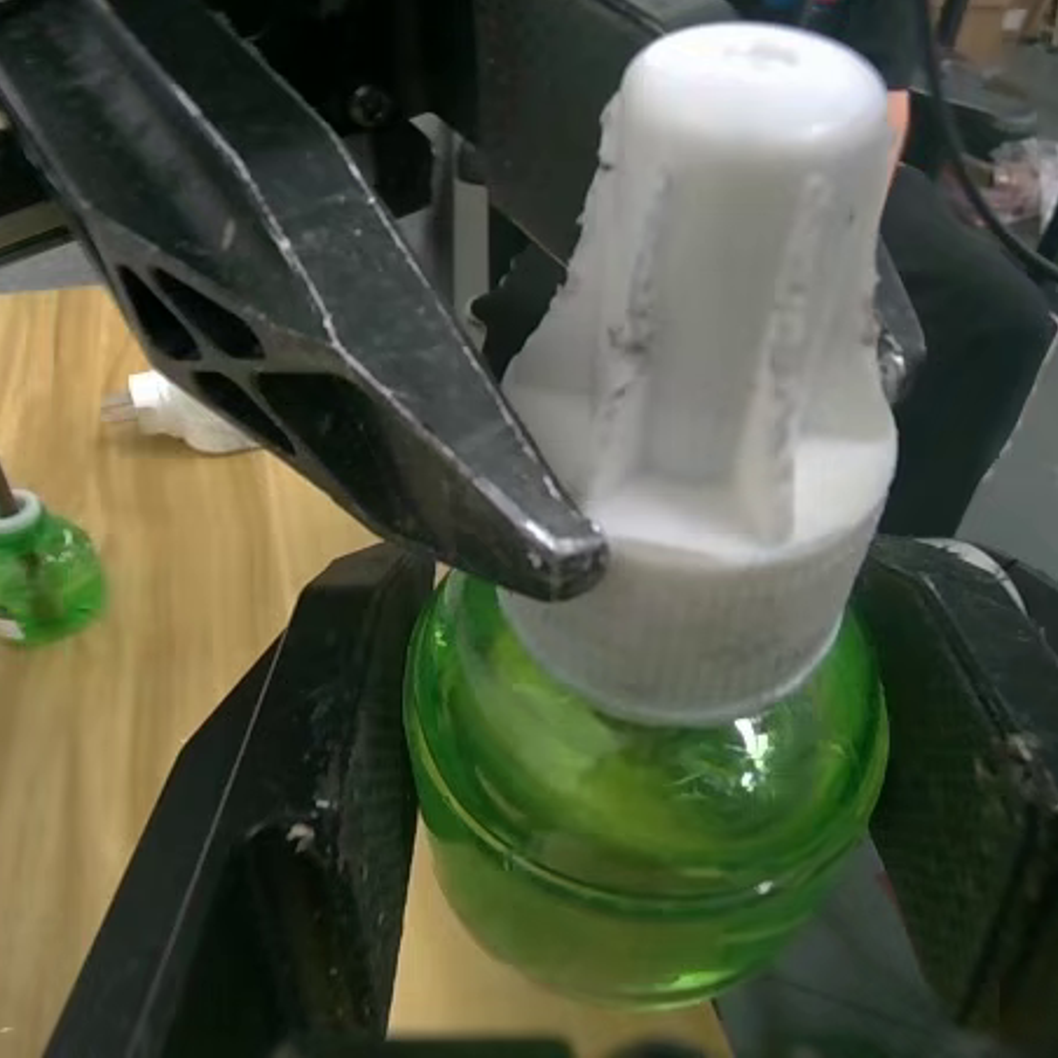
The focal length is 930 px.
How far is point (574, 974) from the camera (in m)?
0.074
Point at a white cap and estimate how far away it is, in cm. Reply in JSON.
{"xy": [698, 389], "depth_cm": 5.5}
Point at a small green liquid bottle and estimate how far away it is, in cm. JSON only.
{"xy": [635, 864], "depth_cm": 6.4}
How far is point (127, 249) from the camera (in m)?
0.066
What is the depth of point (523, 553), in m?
0.058
